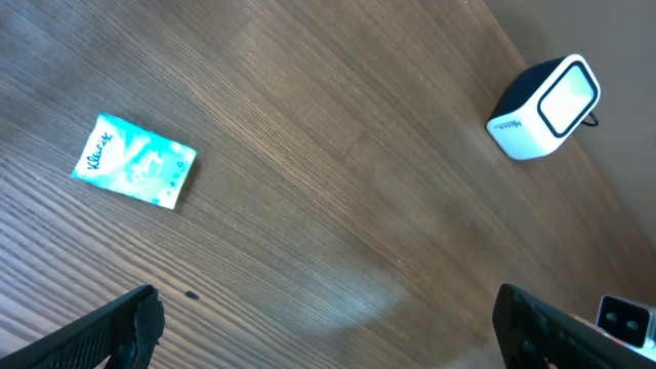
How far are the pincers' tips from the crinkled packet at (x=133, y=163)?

8.6 in away.

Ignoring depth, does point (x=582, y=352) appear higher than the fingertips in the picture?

No.

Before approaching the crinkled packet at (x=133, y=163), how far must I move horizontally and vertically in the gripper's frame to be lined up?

Move 5.8 in left and 0.9 in down.

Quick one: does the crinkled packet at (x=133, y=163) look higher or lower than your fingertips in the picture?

The crinkled packet at (x=133, y=163) is higher in the picture.

